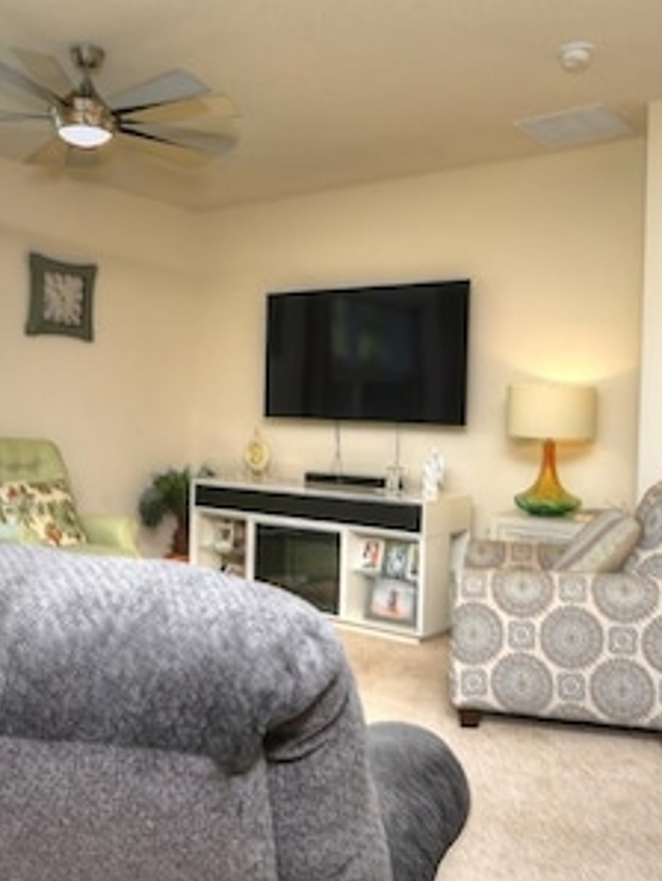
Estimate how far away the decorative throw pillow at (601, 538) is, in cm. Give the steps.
Opposite edges: (553, 569), (634, 514)
Real span: about 35.2 cm
Span in pixels = sqrt((634 - 553)^2 + (569 - 514)^2) = 98 px
Focal length: about 870 px
Depth = focal length * real span / span in pixels = 870 * 35.2 / 98 = 312.5 cm
